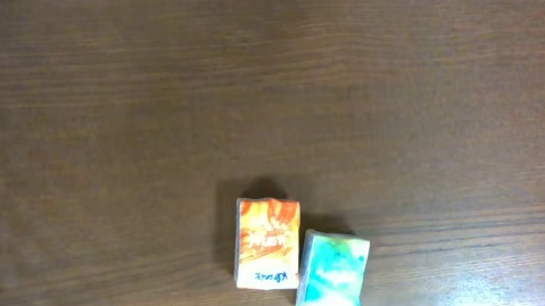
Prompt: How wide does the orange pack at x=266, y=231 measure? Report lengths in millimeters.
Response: Around 51 millimeters, I'd say.

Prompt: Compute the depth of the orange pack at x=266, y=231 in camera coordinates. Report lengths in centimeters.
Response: I'd say 30.7 centimeters.

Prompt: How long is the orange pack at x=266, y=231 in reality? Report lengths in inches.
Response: 3.0 inches.

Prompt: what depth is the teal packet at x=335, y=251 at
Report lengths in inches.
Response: Depth: 12.3 inches.

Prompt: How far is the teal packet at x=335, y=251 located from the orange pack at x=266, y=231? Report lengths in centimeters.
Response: approx 6.1 centimeters

